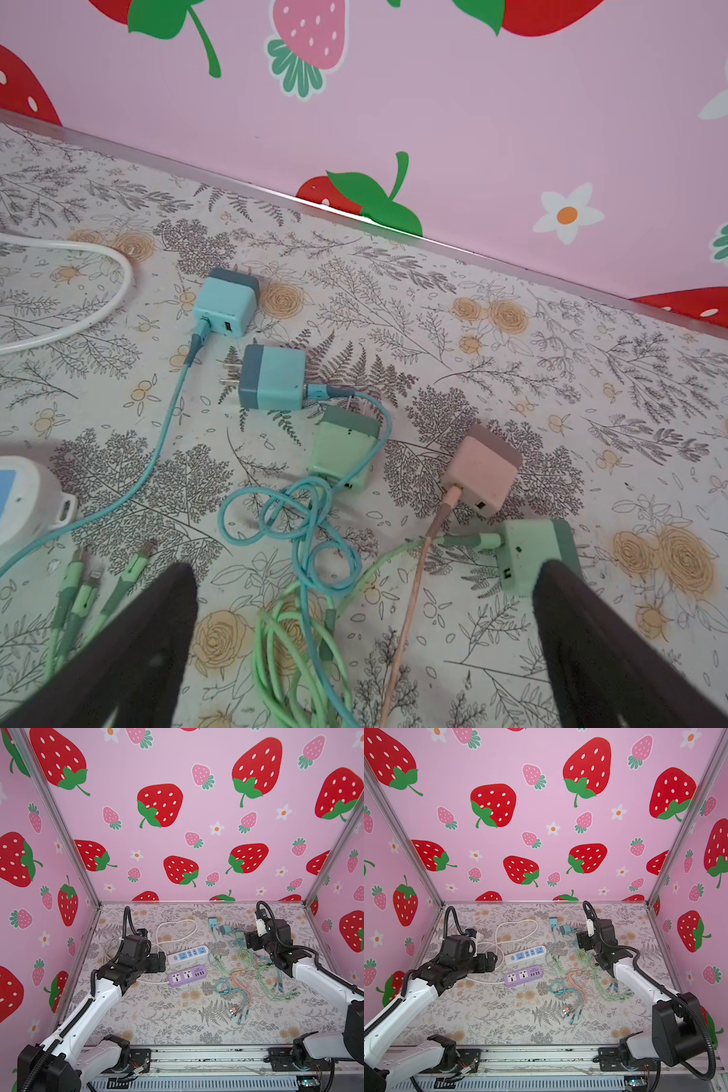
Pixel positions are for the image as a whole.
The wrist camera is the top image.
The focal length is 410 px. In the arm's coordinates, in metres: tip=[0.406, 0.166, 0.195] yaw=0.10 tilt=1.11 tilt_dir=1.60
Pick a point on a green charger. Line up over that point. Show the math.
Green charger: at (344, 448)
Going straight down, the gripper lands at: (321, 639)
Error right in the image ≈ 0.009 m
Error up in the image ≈ 0.102 m
Image right, in the arm's axes = (cos(yaw), sin(yaw)) = (cos(0.10), sin(0.10)) = (0.995, 0.100)
Image up, in the arm's axes = (-sin(yaw), cos(yaw)) = (-0.100, 0.995)
Move = error right · image right + error up · image up = 0.009 · (0.995, 0.100) + 0.102 · (-0.100, 0.995) = (-0.001, 0.102) m
Goal = tip + move = (0.406, 0.166) + (-0.001, 0.102) = (0.405, 0.268) m
Distance to move = √((-0.001)² + 0.102²) = 0.102 m
Lined up before moving (within 0.02 m)? 0.102 ≥ 0.02, so no
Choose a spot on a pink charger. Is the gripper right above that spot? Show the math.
Pink charger: at (480, 469)
Going straight down, the gripper lands at: (321, 639)
Error right in the image ≈ 0.104 m
Error up in the image ≈ 0.092 m
Image right, in the arm's axes = (cos(yaw), sin(yaw)) = (cos(0.10), sin(0.10)) = (0.995, 0.100)
Image up, in the arm's axes = (-sin(yaw), cos(yaw)) = (-0.100, 0.995)
Move = error right · image right + error up · image up = 0.104 · (0.995, 0.100) + 0.092 · (-0.100, 0.995) = (0.094, 0.102) m
Goal = tip + move = (0.406, 0.166) + (0.094, 0.102) = (0.500, 0.268) m
Distance to move = √(0.094² + 0.102²) = 0.139 m
Lined up (within 0.02 m)? 0.139 ≥ 0.02, so no
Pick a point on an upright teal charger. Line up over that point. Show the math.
Upright teal charger: at (224, 305)
Going straight down, the gripper lands at: (321, 639)
Error right in the image ≈ -0.090 m
Error up in the image ≈ 0.208 m
Image right, in the arm's axes = (cos(yaw), sin(yaw)) = (cos(0.10), sin(0.10)) = (0.995, 0.100)
Image up, in the arm's axes = (-sin(yaw), cos(yaw)) = (-0.100, 0.995)
Move = error right · image right + error up · image up = -0.090 · (0.995, 0.100) + 0.208 · (-0.100, 0.995) = (-0.110, 0.198) m
Goal = tip + move = (0.406, 0.166) + (-0.110, 0.198) = (0.296, 0.364) m
Distance to move = √((-0.110)² + 0.198²) = 0.227 m
Lined up before moving (within 0.02 m)? 0.227 ≥ 0.02, so no
